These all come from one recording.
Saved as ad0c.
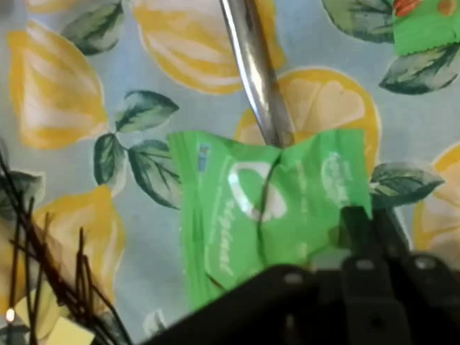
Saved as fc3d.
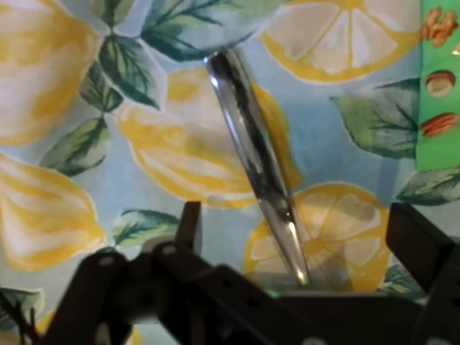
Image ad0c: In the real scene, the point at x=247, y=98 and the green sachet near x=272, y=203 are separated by 105 millimetres, point to point.
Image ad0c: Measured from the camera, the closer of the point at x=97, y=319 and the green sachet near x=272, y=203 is the green sachet near x=272, y=203.
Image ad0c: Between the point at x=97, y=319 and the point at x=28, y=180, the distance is 93 millimetres.
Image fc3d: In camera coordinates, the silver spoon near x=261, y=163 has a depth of 164 millimetres.
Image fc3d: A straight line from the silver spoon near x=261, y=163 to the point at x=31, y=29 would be 111 millimetres long.
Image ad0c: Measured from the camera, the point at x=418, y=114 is 238 millimetres away.
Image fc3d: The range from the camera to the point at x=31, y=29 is 142 millimetres.
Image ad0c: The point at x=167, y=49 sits 281 millimetres from the camera.
